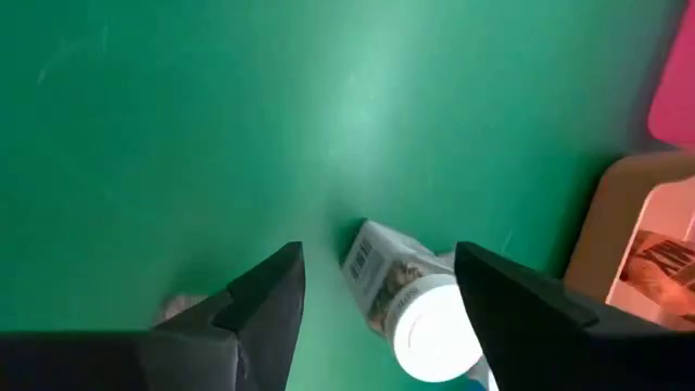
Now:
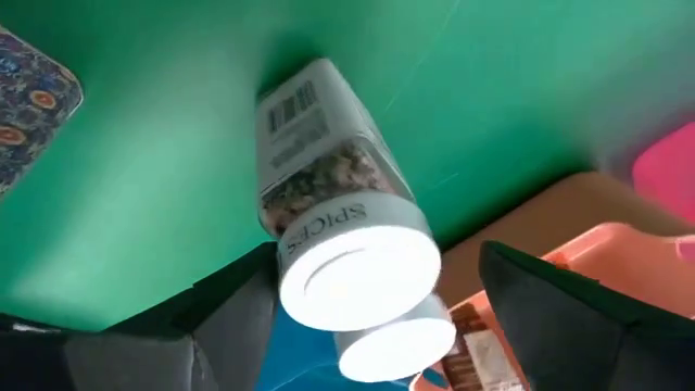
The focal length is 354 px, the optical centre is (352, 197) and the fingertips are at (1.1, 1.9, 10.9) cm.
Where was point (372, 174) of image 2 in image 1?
[417, 269]
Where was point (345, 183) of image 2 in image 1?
[404, 281]
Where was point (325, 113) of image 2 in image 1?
[379, 251]
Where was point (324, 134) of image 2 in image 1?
[383, 262]
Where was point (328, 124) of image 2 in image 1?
[383, 255]
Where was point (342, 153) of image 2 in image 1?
[396, 267]
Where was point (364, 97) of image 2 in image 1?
[401, 226]
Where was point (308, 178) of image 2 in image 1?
[385, 290]
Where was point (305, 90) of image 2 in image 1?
[364, 244]
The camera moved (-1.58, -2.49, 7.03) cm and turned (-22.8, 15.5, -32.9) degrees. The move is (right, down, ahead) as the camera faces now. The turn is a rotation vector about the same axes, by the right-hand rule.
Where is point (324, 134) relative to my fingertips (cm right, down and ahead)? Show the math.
Match in image 1: (383, 262)
Lens distortion: too large to triangulate
Estimated depth ≈ 11.6 cm
Right of the camera = (x - centre x) * depth / focal length = (324 - 352) * 11.6 / 354 = -0.9 cm
Down from the camera = (y - centre y) * depth / focal length = (134 - 197) * 11.6 / 354 = -2.1 cm
From the fingertips = (right, down, depth) - fingertips = (-0.9, -2.1, 11.6) - (1.1, 1.9, 10.9) = (-2.0, -4.0, 0.7) cm
Would closing now pinch that exact spot? no
